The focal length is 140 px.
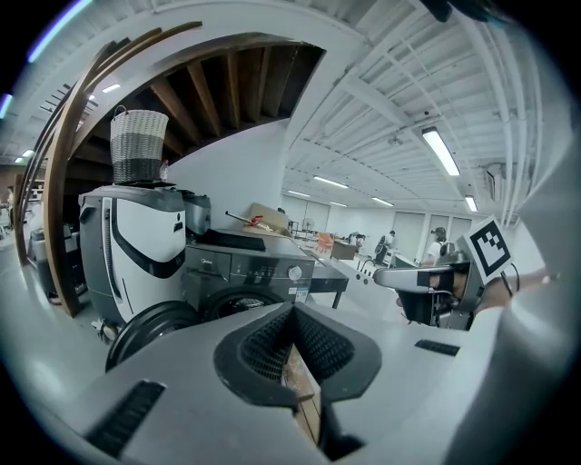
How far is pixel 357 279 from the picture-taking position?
2.51 meters

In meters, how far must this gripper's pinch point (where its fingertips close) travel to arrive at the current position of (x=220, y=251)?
0.52

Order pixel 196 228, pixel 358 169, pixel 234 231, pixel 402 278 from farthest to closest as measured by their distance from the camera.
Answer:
1. pixel 358 169
2. pixel 196 228
3. pixel 234 231
4. pixel 402 278

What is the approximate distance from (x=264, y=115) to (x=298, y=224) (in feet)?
14.91

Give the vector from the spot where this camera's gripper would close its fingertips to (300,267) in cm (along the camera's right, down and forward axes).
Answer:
(4.1, 10.4, 53.3)

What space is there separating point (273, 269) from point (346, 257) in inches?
176.64

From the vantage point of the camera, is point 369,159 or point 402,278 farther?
point 369,159

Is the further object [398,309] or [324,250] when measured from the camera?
[324,250]

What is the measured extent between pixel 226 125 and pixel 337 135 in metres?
1.85

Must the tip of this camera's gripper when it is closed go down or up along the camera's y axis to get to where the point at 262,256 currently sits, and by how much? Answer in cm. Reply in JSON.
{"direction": "down", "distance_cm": 4.2}

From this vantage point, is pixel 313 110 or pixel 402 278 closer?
pixel 402 278

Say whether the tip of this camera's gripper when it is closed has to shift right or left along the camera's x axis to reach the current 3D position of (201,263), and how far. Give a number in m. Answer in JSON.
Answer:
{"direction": "left", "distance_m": 0.388}

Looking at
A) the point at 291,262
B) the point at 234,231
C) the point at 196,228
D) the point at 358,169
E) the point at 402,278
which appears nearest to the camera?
the point at 402,278

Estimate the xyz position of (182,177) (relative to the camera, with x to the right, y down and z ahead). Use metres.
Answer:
(-1.461, -0.775, 1.504)

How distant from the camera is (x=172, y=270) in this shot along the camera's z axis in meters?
0.69

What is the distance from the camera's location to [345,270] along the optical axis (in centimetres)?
287.2

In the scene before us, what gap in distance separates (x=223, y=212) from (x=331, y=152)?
2564 millimetres

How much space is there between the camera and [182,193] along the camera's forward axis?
1142 millimetres

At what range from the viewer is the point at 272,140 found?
5.986ft

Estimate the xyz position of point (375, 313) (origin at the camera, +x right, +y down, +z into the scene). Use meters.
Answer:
(1.461, 1.370, 1.954)

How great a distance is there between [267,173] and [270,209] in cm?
54.8

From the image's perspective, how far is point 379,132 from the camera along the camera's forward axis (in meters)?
1.65

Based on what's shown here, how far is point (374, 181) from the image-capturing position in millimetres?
3631

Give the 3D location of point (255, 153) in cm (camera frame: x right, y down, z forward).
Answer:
(-50.5, -116.3, 178.1)

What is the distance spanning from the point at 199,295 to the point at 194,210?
3.332 feet

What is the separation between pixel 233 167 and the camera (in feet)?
5.63

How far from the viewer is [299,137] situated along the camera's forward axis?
207.9 centimetres
